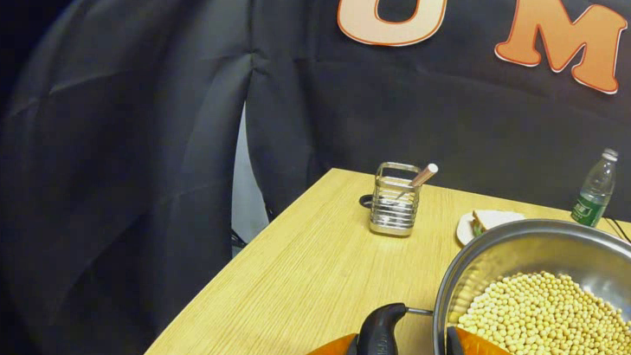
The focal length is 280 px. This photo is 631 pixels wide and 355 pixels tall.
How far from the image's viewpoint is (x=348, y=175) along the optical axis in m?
0.648

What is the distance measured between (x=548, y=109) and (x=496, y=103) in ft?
0.449

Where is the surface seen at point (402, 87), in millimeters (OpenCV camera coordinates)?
(203, -264, 642)

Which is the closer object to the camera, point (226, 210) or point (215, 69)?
point (215, 69)

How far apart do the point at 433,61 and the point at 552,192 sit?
0.513m

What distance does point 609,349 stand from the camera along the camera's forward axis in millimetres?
85

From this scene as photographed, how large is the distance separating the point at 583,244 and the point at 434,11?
64.6cm

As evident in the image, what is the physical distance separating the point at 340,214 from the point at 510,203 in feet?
1.359

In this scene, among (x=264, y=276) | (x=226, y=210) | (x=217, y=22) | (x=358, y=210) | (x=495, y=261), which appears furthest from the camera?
(x=226, y=210)

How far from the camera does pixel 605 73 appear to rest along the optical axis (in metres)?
0.343

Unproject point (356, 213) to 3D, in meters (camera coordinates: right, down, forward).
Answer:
(0.071, 0.072, 0.482)

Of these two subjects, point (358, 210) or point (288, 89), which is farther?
point (288, 89)

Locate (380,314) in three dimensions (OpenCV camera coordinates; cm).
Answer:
(3.1, 8.5, 13.1)

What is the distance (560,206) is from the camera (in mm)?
534

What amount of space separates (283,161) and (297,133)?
103 millimetres

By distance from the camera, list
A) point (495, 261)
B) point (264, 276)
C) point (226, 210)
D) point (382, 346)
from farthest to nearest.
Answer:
point (226, 210)
point (264, 276)
point (495, 261)
point (382, 346)

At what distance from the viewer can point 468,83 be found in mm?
557

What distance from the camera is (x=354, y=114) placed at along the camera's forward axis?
0.736m

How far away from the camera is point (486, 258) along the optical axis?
0.187 metres

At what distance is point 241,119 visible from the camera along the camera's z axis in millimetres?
780

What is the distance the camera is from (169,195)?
2.032ft

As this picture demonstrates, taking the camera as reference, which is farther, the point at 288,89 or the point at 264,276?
the point at 288,89

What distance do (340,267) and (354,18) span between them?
2.195 feet
